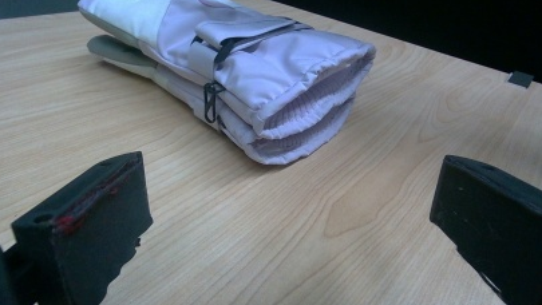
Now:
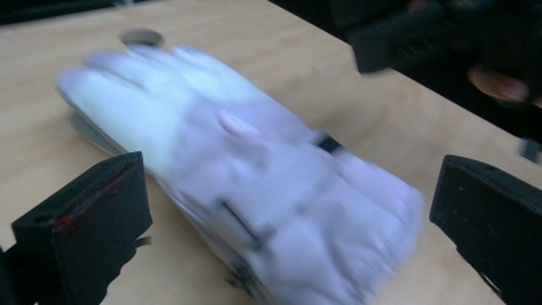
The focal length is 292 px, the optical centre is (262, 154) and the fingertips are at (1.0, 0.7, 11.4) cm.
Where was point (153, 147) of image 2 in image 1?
[147, 23]
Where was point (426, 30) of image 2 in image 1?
out of view
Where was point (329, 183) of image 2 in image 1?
[288, 32]
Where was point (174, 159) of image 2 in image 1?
[162, 26]
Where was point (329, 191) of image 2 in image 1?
[287, 35]
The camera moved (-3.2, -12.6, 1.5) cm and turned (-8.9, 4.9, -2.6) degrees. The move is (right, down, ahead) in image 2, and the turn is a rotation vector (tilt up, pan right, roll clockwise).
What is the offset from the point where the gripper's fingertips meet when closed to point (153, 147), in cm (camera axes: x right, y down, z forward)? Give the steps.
Same point in image 1: (147, 23)
Lens distortion: small
Corrected for the turn = (147, 23) rotated by (8.9, -4.9, 2.6) degrees = (113, -50)
Disparity in y = -50 − 147 = -197 px
Pixels from centre = -50 − 154 = -204 px
Depth = (focal length × move down − pixels from centre × move ahead) / disparity = (292 × (-12.6) − (-204) × 1.5) / (-197) = (-3679.2 − (-306)) / (-197) = -3373.2 / (-197) = 17.1 cm
Right of the camera = (x − centre x) × depth / focal length = (153 − 262) × 17.1 / 292 = -6.4 cm
Down from the camera = (y − centre y) × depth / focal length = (147 − 154) × 17.1 / 292 = -0.4 cm
From the fingertips = (right, down, depth) − fingertips = (-6.4, -0.4, 17.1) − (1.0, 0.7, 11.4) = (-7.4, -1.1, 5.7) cm
Between the fingers? no
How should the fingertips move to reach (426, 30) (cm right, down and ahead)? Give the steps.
Same point in image 1: out of view, so can't triangulate
Depth by eye ≈ 13.6 cm
Right of the camera = (x − centre x) × depth / focal length = (426 − 262) × 13.6 / 292 = 7.6 cm
Down from the camera = (y − centre y) × depth / focal length = (30 − 154) × 13.6 / 292 = -5.8 cm
From the fingertips = (right, down, depth) − fingertips = (7.6, -5.8, 13.6) − (1.0, 0.7, 11.4) = (6.6, -6.5, 2.2) cm
Between the fingers? no
